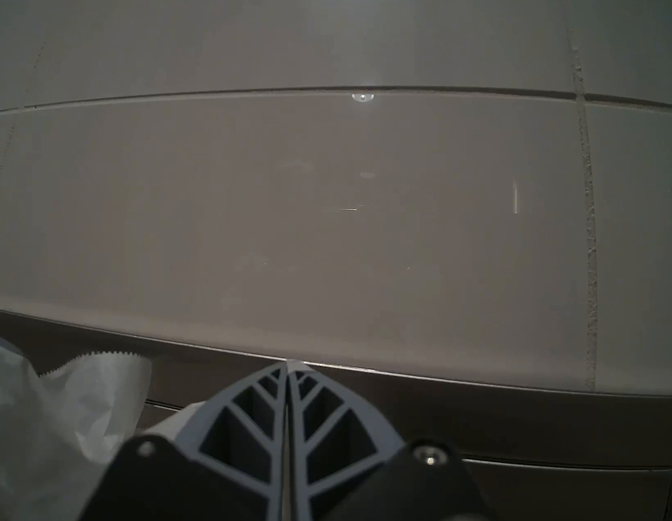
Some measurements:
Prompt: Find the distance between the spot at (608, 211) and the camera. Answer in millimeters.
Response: about 155 mm

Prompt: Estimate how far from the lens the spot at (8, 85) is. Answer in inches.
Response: about 8.3 in

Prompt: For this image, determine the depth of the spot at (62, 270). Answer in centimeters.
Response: about 17.7 cm

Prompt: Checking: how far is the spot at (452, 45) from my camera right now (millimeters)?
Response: about 177 mm

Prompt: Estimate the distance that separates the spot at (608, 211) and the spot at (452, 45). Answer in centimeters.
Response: about 9.7 cm

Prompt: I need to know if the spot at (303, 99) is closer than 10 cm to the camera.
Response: nope

